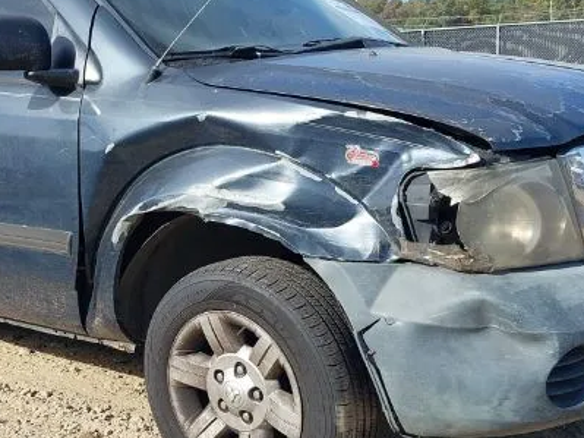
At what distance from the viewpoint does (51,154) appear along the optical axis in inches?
144

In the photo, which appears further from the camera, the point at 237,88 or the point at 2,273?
the point at 2,273

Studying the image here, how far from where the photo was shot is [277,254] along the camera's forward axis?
3343 mm

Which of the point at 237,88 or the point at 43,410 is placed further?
the point at 43,410

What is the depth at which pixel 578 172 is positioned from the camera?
9.87 feet

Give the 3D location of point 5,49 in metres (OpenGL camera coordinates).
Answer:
(-0.97, 0.58, -3.49)

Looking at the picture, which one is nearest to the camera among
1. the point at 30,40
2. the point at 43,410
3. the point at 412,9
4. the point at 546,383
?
the point at 546,383

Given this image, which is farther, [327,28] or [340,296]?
[327,28]

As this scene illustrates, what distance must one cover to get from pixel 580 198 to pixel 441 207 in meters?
0.40

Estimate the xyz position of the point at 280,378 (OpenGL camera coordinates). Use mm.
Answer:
(-36, -488, -3184)

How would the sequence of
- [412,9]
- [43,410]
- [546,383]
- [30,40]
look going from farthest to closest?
[412,9], [43,410], [30,40], [546,383]

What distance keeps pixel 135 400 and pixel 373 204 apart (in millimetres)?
1788

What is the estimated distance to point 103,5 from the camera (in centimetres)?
371

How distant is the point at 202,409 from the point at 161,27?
136 centimetres

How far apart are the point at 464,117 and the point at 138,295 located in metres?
1.36

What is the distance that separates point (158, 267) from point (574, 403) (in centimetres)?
148

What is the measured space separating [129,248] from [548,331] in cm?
143

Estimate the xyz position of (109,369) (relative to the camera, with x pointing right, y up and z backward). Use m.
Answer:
(-0.84, -0.69, -4.69)

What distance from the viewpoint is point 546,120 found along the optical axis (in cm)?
303

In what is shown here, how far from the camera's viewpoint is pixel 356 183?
9.79 ft

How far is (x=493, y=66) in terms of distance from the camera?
3.59m

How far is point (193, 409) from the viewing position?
3.38 m

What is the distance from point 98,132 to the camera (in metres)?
3.53
